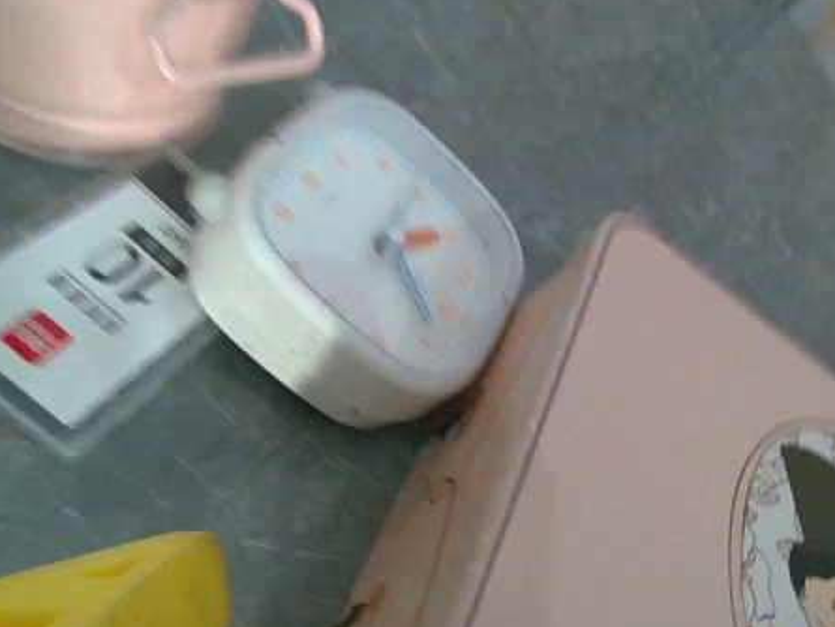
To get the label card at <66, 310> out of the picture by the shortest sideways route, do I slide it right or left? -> left
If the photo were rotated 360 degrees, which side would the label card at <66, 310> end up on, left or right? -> left
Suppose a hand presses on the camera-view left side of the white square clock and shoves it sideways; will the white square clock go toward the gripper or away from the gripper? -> toward the gripper
